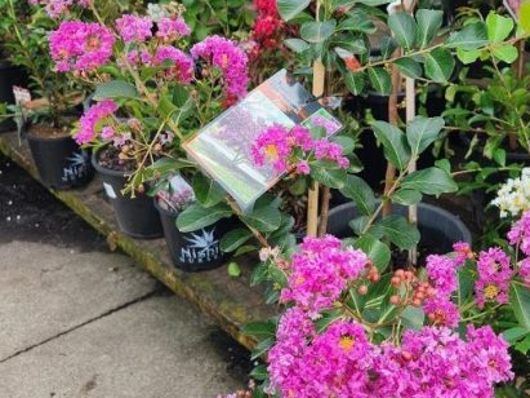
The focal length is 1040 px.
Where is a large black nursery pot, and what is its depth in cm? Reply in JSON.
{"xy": [428, 225], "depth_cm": 163.1}
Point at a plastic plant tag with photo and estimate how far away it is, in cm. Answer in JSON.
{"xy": [244, 132], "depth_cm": 96.5}
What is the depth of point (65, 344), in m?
1.950
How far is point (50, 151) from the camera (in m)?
2.248
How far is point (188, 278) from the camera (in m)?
1.887
